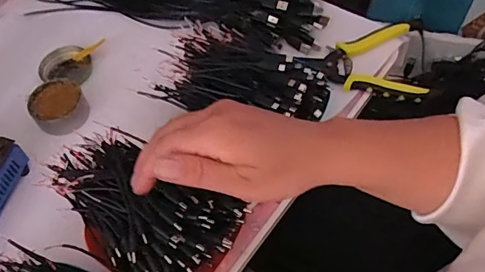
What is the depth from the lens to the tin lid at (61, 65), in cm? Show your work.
Opposite edges: (39, 65), (92, 65)
Actual size across the view ≈ 6.9 cm
Size in pixels = 92 − 39 = 53 px
Focal length ≈ 450 px
Depth = focal length × actual size / size in pixels = 450 × 6.9 / 53 = 58.6 cm
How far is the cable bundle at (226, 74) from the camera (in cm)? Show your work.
Opposite edges: (168, 55), (329, 101)
Actual size across the view ≈ 17.6 cm
Size in pixels = √((329 − 168)² + (101 − 55)²) = 167 px
Depth = focal length × actual size / size in pixels = 450 × 17.6 / 167 = 47.4 cm
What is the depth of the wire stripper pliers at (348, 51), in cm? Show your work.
Opposite edges: (293, 59), (428, 92)
Actual size across the view ≈ 16.6 cm
Size in pixels = √((428 − 293)² + (92 − 59)²) = 139 px
Depth = focal length × actual size / size in pixels = 450 × 16.6 / 139 = 53.7 cm
